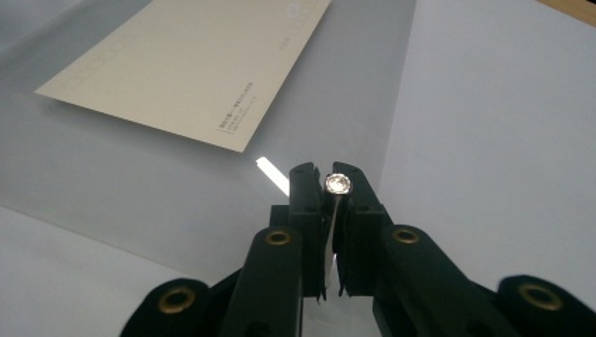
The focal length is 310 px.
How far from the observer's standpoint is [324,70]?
21.5 centimetres

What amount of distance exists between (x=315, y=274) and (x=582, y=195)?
0.598 feet

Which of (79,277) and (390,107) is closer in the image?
(79,277)

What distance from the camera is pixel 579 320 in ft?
0.158

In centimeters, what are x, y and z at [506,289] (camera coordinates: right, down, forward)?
(3.7, 2.2, 5.4)

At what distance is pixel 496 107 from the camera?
0.674ft

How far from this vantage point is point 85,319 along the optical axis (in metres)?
0.124

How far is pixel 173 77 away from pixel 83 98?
2.16 inches

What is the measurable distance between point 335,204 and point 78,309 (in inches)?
4.77

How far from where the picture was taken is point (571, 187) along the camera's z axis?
17.3 centimetres

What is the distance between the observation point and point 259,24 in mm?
241

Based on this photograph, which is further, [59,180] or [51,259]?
[59,180]

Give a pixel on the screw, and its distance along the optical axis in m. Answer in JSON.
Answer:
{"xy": [338, 184], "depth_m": 0.083}

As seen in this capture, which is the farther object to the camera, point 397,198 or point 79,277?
point 397,198

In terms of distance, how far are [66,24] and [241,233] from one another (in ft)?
0.718

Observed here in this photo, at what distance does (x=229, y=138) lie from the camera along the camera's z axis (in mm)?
175

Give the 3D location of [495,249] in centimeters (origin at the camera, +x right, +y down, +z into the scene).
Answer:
(9.8, 4.0, 15.0)

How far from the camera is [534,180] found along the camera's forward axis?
0.174 m
